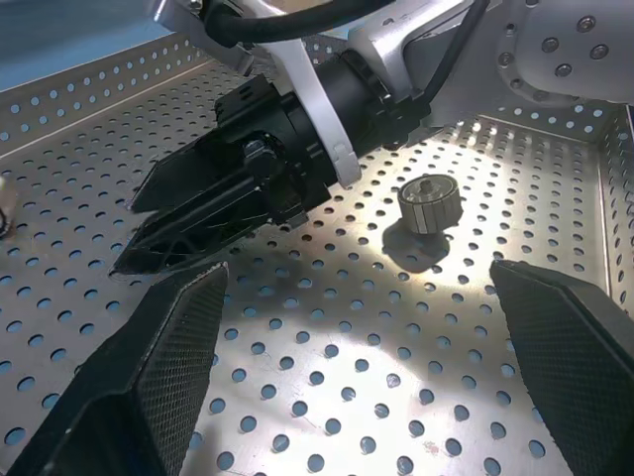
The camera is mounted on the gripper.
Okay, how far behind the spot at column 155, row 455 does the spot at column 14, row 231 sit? Depth difference is 6.2 inches.
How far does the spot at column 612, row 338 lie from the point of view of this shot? Maybe 2.5 inches.
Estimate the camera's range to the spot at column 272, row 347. 7.0 inches.
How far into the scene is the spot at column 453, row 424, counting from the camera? 6.1 inches from the camera.
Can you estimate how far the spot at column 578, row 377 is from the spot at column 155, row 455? That's roughly 2.9 inches.
